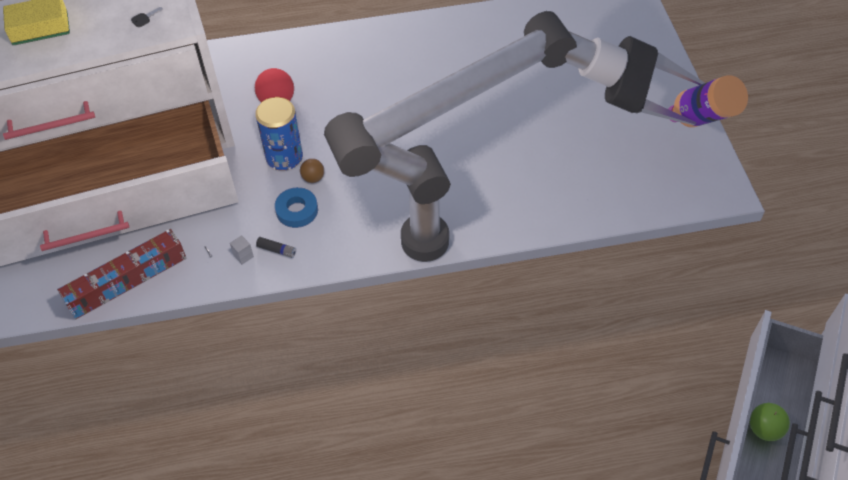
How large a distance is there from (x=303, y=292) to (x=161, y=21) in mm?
482

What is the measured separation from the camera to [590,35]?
185.2cm

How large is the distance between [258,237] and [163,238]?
150 mm

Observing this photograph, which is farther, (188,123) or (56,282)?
(188,123)

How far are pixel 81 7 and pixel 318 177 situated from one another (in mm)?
464

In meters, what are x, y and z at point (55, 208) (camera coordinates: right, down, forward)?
(-0.571, -0.049, 1.480)

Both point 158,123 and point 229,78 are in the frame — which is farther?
point 229,78

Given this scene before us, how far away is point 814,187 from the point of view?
2397 millimetres

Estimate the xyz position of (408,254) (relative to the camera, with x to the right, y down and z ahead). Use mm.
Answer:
(-25, 24, 1552)

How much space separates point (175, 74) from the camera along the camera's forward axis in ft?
4.969

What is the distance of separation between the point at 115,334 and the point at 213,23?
40.66 inches

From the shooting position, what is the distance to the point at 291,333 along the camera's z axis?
217.7 cm

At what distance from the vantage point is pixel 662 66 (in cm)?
155.2

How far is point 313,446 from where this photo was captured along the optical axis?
202.0 centimetres

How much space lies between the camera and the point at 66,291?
1.477 meters

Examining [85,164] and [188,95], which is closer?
[188,95]

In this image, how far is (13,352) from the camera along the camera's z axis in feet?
7.084

